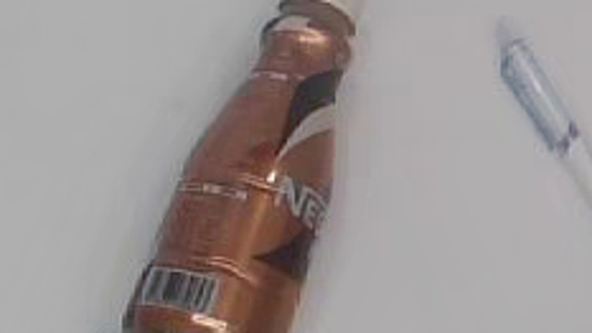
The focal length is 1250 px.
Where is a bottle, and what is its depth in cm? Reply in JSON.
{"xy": [217, 296], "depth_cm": 42.9}
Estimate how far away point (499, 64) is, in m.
0.542
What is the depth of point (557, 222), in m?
0.519
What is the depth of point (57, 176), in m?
0.495
